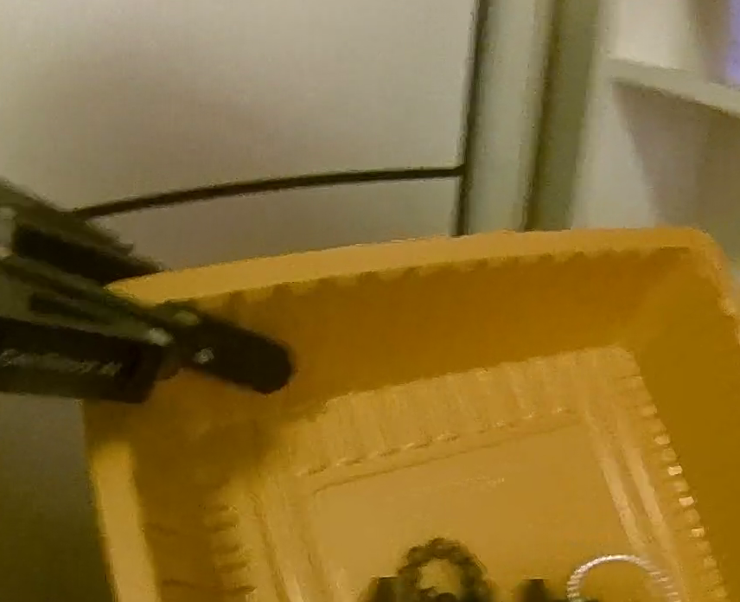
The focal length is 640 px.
At what distance from the camera does the surface at (x=694, y=47) appear, in metres?

0.345

Given 0.13 m, is the surface at (x=164, y=444) nearer the camera than that?

No.

I need to know which of the surface at (x=219, y=291) and the surface at (x=366, y=448) is farther from the camera.

surface at (x=366, y=448)

How much more distant than the surface at (x=699, y=307) is the surface at (x=37, y=495), in metres?

0.279

